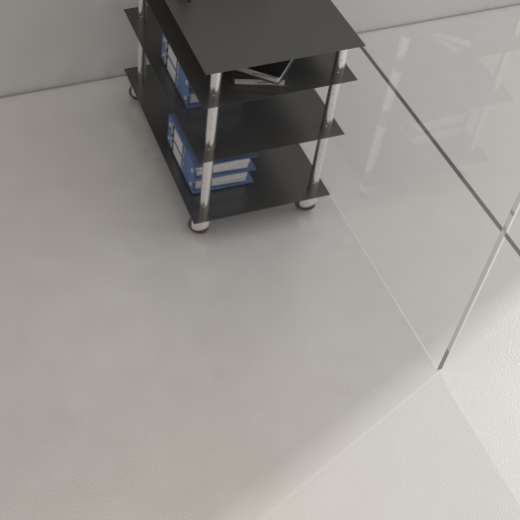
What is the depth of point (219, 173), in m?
3.54
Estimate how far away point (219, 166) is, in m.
3.49
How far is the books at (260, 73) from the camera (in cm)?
306.0
